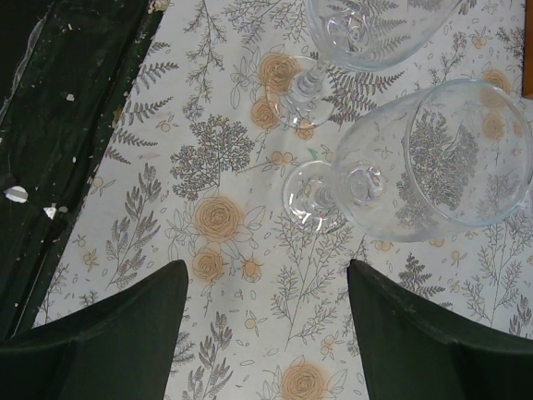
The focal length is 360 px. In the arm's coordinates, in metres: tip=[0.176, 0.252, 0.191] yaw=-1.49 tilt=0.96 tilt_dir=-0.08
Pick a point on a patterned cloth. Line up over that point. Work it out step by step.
Patterned cloth: pixel (188, 180)
Where the gripper would land: (223, 256)
Gap right in the picture ≈ -0.032 m
Gap up in the picture ≈ 0.066 m
Picture right, in the arm's axes = (cos(yaw), sin(yaw)) = (cos(-1.49), sin(-1.49)) = (0.081, -0.997)
Picture up, in the arm's axes = (-sin(yaw), cos(yaw)) = (0.997, 0.081)
Move = gap right × picture right + gap up × picture up = -0.032 × (0.081, -0.997) + 0.066 × (0.997, 0.081) = (0.063, 0.037) m
New position = tip + move = (0.176, 0.252) + (0.063, 0.037) = (0.239, 0.289) m
Distance to move = √(0.063² + 0.037²) = 0.073 m
Lined up before the move (within 0.02 m)? 0.073 ≥ 0.02, so no
